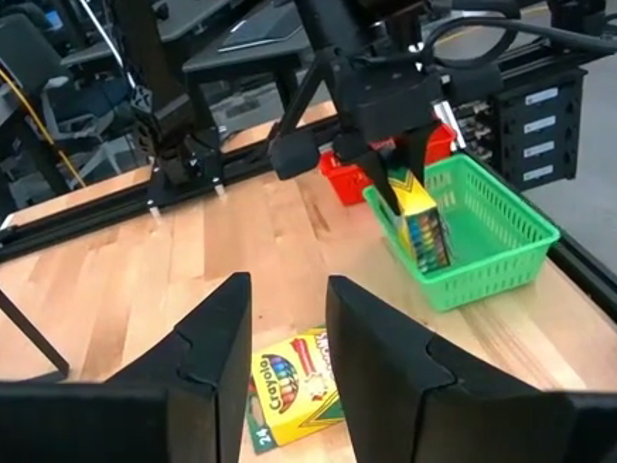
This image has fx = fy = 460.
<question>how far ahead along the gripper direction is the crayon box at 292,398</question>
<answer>Roughly 0.190 meters ahead of the tips.</answer>
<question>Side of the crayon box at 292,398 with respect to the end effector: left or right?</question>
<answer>Right for the crayon box at 292,398.</answer>
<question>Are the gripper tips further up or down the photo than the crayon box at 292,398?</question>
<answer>The gripper tips are further up in the photo.</answer>
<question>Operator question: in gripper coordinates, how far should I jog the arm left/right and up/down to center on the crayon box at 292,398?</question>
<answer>You'd move 0.028 meters right and 0.203 meters down.</answer>
